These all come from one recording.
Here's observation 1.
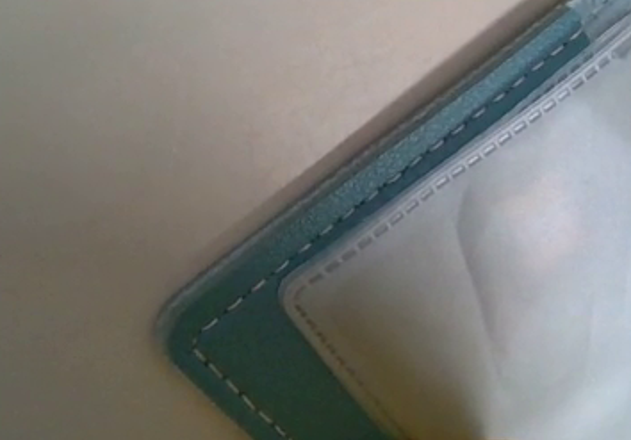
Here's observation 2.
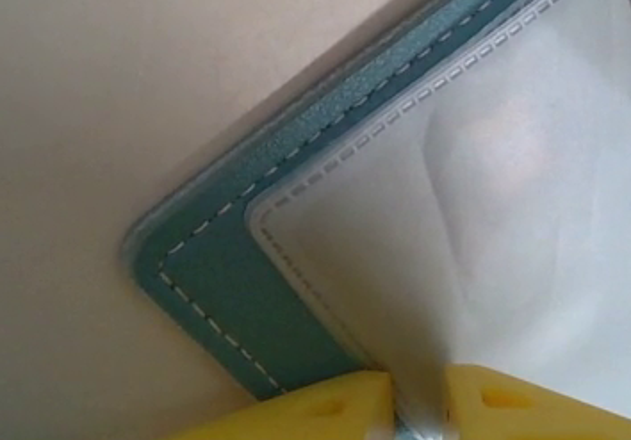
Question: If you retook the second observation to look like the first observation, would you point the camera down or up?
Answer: up

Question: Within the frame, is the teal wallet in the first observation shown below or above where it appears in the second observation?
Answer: below

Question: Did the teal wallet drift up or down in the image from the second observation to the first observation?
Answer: down

